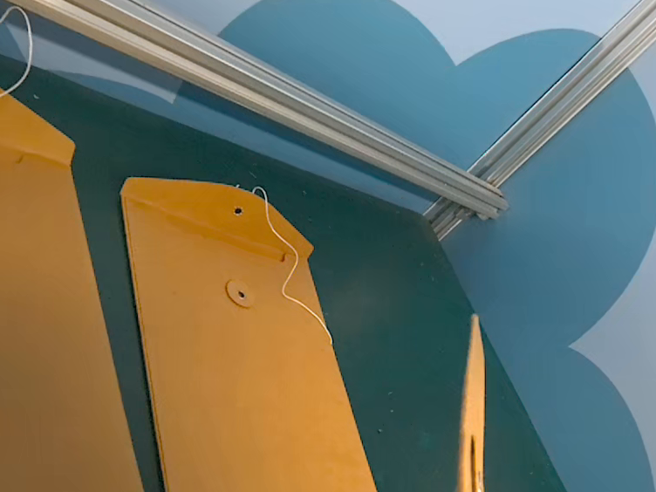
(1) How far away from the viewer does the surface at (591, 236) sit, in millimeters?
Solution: 697 millimeters
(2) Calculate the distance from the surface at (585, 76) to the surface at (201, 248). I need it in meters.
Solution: 0.512 meters
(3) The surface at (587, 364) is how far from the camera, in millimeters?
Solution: 676 millimeters
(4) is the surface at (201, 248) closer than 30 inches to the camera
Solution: yes
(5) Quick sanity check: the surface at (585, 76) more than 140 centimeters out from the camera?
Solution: no
